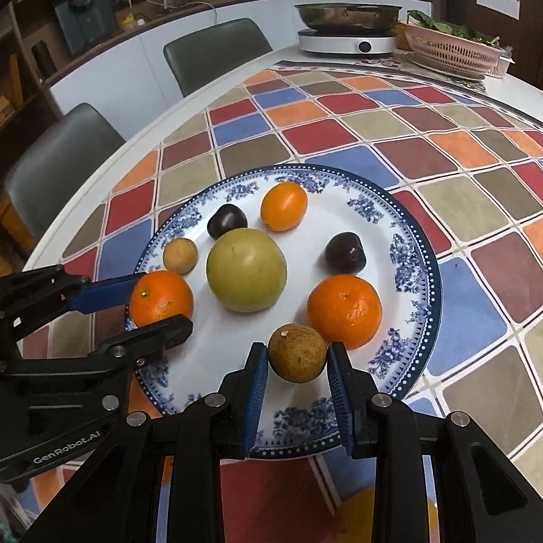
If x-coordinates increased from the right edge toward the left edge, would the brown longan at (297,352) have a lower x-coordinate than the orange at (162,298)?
yes
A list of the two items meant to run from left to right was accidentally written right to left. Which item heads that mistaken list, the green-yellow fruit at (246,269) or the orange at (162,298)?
the green-yellow fruit
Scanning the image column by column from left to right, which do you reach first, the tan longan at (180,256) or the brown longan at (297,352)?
the tan longan
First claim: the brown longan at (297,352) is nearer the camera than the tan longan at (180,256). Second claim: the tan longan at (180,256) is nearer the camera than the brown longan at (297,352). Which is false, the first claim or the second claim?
the second claim
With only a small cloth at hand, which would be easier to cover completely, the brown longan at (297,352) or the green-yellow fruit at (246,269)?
the brown longan
